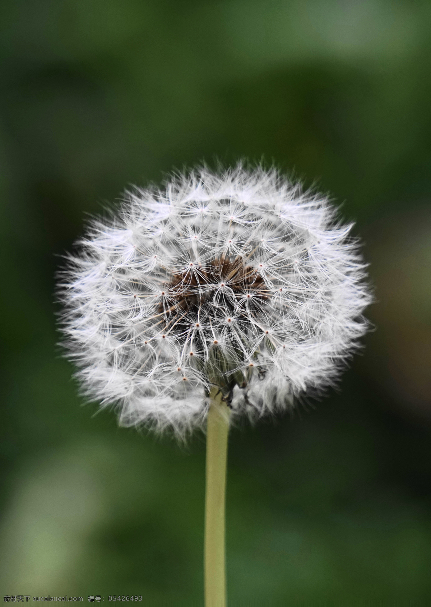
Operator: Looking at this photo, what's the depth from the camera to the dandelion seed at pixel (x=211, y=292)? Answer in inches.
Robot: 3.4
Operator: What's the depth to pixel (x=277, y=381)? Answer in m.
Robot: 0.092
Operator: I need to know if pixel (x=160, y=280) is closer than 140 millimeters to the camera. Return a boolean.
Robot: True
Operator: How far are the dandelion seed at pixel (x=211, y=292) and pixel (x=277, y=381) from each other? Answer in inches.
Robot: 0.7
